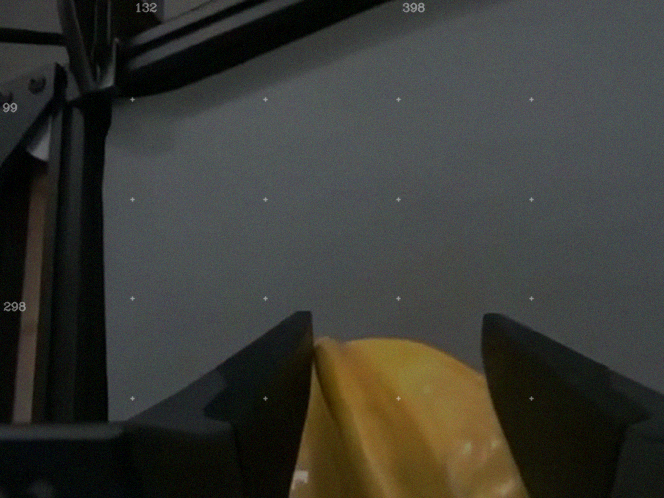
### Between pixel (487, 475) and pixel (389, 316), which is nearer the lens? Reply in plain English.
That's pixel (487, 475).

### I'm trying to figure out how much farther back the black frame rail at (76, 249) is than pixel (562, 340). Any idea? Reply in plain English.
Roughly 6.2 centimeters.

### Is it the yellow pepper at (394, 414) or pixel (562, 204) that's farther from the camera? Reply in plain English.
Pixel (562, 204), I'd say.

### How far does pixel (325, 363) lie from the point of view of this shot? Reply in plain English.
The camera is 10.1 centimeters from pixel (325, 363).

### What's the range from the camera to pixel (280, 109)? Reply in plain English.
Somewhere near 18.8 centimeters.

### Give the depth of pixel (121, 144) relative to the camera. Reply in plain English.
20.9 centimeters.

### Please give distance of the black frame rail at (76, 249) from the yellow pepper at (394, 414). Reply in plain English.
It's about 15.6 centimeters.

